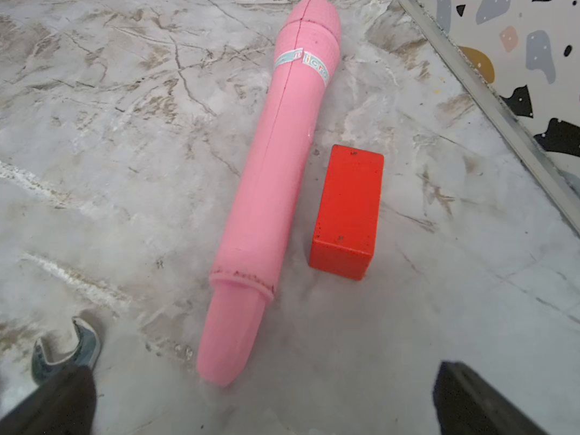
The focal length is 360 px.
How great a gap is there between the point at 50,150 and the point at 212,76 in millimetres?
121

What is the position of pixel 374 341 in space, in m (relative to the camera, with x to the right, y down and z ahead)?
(0.039, 0.053, 0.181)

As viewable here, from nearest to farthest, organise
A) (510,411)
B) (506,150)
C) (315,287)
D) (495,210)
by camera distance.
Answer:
(510,411) → (315,287) → (495,210) → (506,150)

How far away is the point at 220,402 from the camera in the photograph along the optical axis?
6.51 inches

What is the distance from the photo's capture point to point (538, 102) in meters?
0.30

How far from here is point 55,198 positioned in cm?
20.9

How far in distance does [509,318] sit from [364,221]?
83mm

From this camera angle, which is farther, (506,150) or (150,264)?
(506,150)

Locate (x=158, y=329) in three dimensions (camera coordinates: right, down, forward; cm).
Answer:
(-6.4, 4.9, 17.8)

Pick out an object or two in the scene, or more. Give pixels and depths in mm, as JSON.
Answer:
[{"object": "red block", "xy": [346, 212], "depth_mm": 179}, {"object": "pink cylinder", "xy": [277, 190], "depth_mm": 179}]

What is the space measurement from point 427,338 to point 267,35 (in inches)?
9.38

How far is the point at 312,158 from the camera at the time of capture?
230mm

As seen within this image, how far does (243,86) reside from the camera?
26.1cm

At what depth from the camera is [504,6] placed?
303mm

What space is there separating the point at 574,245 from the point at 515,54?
0.571 feet

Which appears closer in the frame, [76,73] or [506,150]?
[506,150]

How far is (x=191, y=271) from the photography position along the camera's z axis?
0.19 m

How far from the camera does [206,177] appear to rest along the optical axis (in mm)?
221
